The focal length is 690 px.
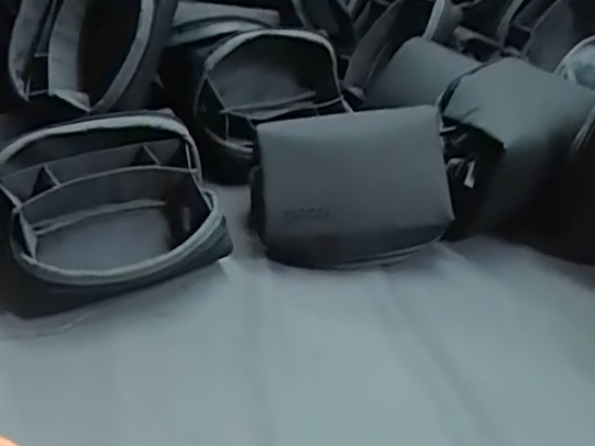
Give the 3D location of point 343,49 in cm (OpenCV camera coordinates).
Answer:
(5.6, -21.0, 84.3)

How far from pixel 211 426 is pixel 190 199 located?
222mm

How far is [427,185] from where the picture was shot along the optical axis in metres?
0.561

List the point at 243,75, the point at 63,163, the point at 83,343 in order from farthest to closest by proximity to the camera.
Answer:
the point at 243,75 → the point at 63,163 → the point at 83,343

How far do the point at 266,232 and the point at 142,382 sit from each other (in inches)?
6.65

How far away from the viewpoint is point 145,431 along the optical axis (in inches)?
16.46

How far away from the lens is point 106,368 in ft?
1.520

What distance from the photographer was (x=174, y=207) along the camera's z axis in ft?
1.949

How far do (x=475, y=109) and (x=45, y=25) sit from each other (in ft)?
1.271

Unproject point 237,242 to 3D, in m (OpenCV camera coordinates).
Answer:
(-0.055, 0.018, 0.630)

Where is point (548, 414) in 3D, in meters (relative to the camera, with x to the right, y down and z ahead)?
(0.157, 0.120, 0.440)

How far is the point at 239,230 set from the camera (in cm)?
63.7

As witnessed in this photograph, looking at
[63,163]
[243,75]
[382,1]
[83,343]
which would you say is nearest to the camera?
[83,343]

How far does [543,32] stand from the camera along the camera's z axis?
0.975 m

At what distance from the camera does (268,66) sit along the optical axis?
73.5cm

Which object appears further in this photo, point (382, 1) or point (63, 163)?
point (382, 1)

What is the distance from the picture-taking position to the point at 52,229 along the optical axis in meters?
0.557

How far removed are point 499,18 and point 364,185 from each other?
49.8cm

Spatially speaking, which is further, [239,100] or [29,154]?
[239,100]

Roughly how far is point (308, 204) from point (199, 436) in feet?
0.718

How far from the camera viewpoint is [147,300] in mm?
542

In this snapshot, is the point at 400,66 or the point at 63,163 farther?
the point at 400,66

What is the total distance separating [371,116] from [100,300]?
266 millimetres
